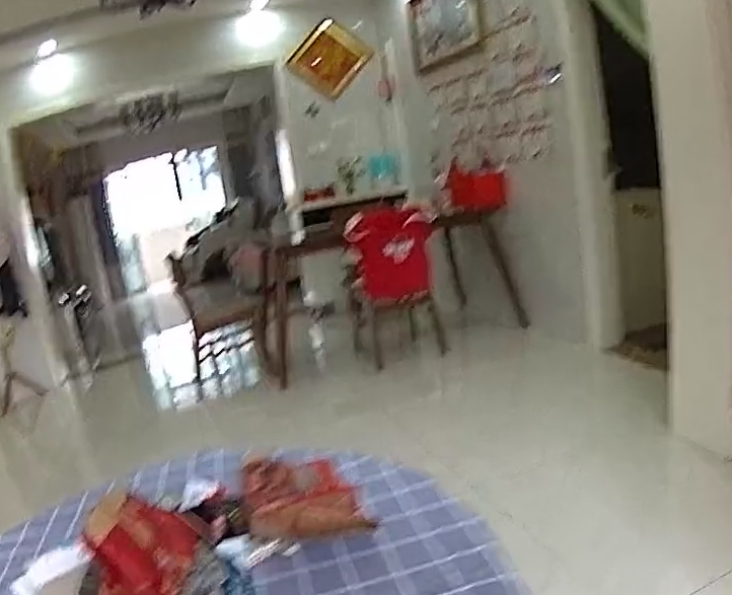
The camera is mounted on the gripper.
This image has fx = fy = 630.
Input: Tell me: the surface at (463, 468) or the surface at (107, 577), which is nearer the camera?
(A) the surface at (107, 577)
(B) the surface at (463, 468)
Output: (A)
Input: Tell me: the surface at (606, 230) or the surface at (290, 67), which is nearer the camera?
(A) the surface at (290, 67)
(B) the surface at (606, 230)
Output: (B)
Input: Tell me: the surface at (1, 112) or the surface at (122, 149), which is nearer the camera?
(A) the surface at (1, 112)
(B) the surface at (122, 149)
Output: (A)
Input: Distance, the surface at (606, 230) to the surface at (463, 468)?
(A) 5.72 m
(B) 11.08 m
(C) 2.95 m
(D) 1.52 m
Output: (D)
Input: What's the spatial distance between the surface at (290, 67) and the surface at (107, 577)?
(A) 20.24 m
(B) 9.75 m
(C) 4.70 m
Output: (C)
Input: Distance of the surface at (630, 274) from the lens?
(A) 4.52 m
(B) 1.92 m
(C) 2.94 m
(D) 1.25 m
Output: (C)
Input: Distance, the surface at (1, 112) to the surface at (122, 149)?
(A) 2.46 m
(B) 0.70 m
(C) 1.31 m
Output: (C)
